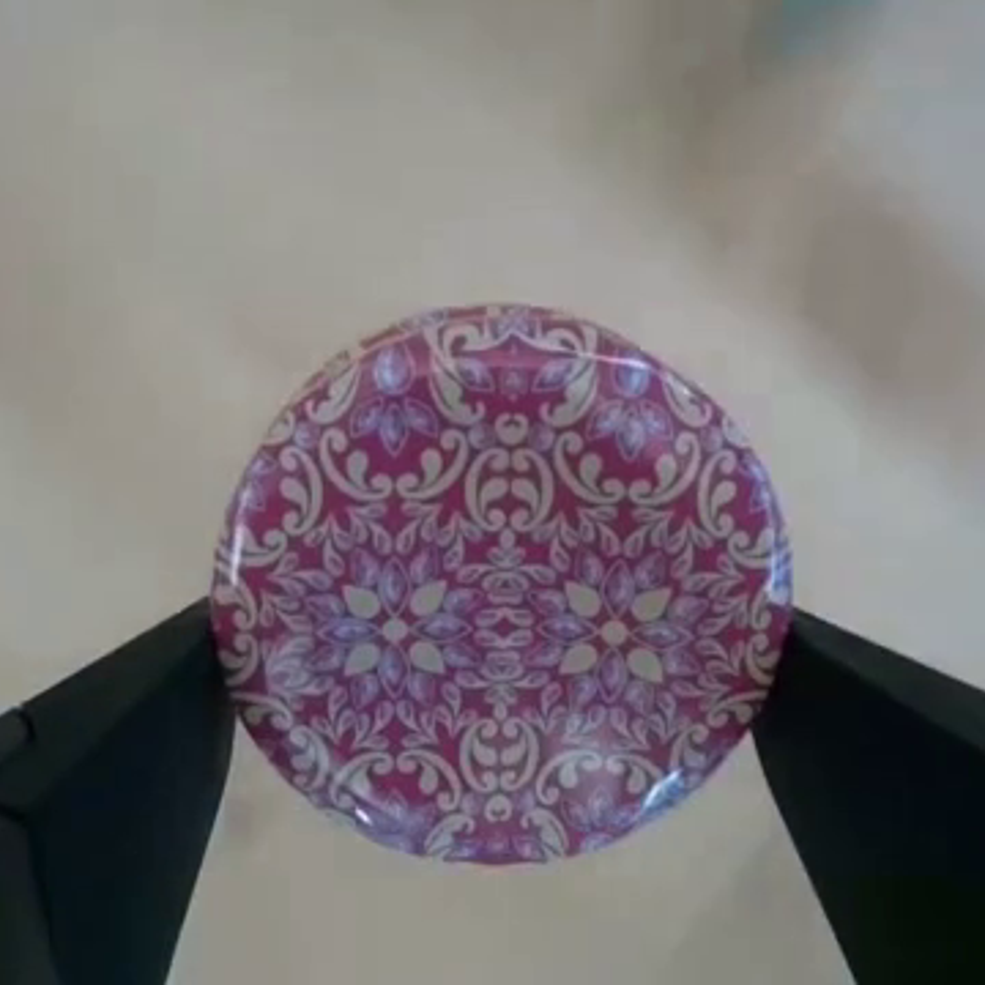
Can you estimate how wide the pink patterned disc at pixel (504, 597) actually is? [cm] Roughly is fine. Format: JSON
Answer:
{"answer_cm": 6}
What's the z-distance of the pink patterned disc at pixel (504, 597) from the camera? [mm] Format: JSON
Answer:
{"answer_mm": 88}
